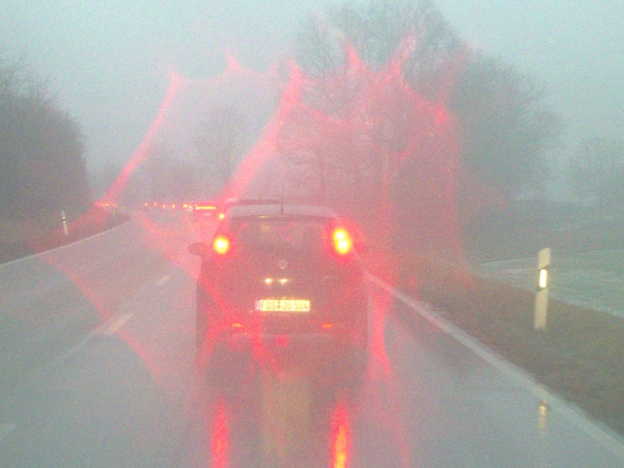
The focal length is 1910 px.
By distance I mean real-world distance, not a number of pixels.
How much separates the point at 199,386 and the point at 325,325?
1.27 meters

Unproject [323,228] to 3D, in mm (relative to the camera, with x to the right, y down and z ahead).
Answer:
(107, -47, 17653)

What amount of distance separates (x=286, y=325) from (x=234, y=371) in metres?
0.63

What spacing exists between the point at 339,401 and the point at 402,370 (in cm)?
64

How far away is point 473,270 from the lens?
20862mm

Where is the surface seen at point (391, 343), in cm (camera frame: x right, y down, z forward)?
(72, 99, 1745)

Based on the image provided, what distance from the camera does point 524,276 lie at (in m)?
20.8

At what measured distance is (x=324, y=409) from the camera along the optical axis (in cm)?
1749

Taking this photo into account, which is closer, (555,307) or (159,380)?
(159,380)

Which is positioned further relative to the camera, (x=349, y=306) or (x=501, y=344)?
(x=501, y=344)

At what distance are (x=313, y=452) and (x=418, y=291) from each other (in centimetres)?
174

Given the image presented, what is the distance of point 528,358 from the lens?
20853 millimetres

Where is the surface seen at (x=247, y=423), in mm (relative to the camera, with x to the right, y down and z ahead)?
(-586, 1720, 17474)

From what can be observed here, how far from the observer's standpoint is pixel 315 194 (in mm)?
17582

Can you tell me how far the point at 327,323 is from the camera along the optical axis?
1753 cm

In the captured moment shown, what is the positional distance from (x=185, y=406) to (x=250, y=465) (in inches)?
31.4

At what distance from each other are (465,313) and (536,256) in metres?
1.00

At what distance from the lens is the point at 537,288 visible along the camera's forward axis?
20847 mm

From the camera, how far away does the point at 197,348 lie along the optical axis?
685 inches

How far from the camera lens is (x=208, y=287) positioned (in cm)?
1759
